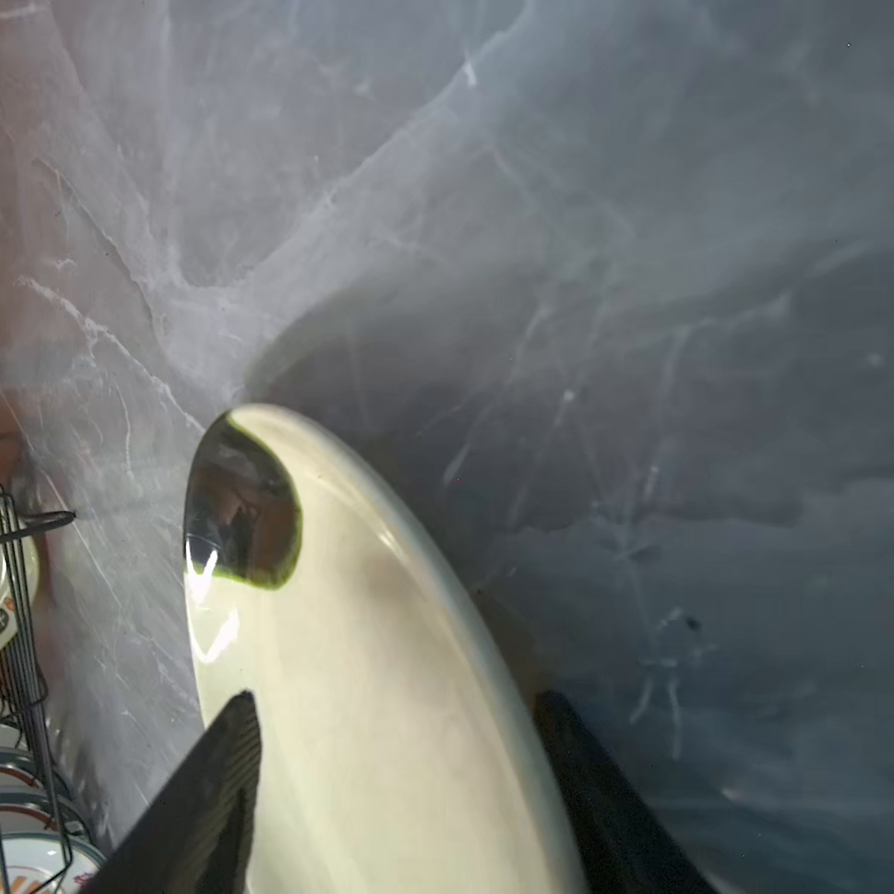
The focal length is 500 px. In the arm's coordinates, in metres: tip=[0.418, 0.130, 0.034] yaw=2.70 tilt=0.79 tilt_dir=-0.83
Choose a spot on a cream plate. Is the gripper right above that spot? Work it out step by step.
Cream plate: at (409, 796)
Going straight down, the gripper lands at: (439, 686)
Offset right in the picture ≈ -0.008 m
Offset up in the picture ≈ -0.030 m
Picture right, in the arm's axes = (cos(yaw), sin(yaw)) = (cos(2.70), sin(2.70)) = (-0.904, 0.427)
Picture up, in the arm's axes = (-sin(yaw), cos(yaw)) = (-0.427, -0.904)
Move = offset right × picture right + offset up × picture up = -0.008 × (-0.904, 0.427) + (-0.030) × (-0.427, -0.904) = (0.020, 0.024) m
New position = tip + move = (0.418, 0.130) + (0.020, 0.024) = (0.438, 0.154) m
Length of the move = √(0.020² + 0.024²) = 0.031 m
Lined up (within 0.02 m)? 0.031 ≥ 0.02, so no
